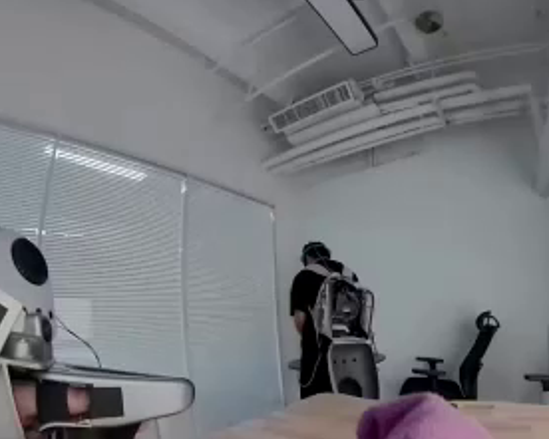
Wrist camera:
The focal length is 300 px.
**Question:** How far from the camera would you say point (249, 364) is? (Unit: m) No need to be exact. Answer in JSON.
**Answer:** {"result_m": 2.7}

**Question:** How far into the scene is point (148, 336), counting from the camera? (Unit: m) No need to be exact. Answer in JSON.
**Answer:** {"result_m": 2.3}

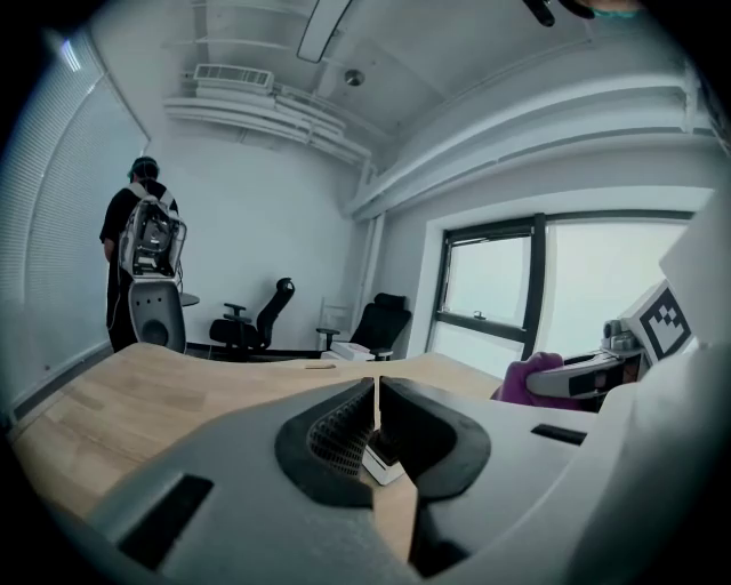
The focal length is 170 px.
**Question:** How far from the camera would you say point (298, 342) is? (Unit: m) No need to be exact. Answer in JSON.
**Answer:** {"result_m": 2.0}

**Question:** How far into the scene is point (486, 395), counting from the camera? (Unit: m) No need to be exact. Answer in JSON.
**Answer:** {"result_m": 0.5}

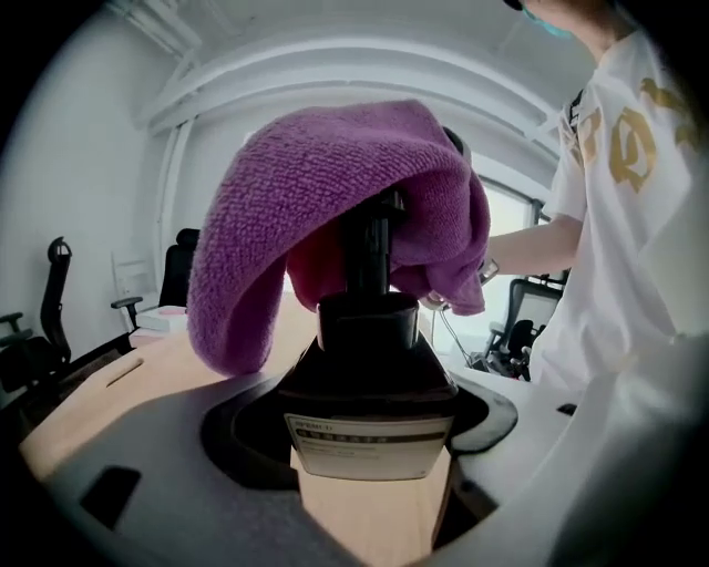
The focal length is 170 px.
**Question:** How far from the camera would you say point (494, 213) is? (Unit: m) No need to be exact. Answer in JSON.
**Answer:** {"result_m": 1.2}

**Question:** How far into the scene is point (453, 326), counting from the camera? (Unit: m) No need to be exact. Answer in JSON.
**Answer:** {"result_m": 1.4}

